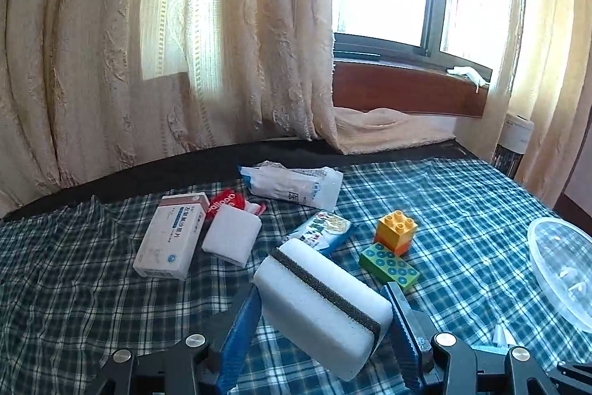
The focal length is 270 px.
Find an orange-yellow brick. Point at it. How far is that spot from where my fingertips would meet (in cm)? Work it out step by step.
Where the fingertips would meet: pixel (321, 287), depth ≈ 13.1 cm
Orange-yellow brick: pixel (396, 232), depth ≈ 26.9 cm
Ahead = object depth − fingertip depth = 26.9 − 13.1 = 13.8 cm
Right of the fingertips ≈ 7.7 cm
Down from the fingertips ≈ -2.0 cm
Total distance = √(ahead² + right² + down²) = √(13.8² + 7.7² + (-2.0)²) = 15.9 cm
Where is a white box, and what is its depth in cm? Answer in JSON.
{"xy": [167, 241], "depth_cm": 24.3}
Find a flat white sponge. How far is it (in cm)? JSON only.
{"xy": [233, 232], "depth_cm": 25.3}
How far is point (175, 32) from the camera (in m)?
0.307
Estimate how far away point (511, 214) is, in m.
0.376
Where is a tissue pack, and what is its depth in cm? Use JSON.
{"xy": [295, 184], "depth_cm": 33.7}
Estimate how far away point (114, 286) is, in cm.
22.1
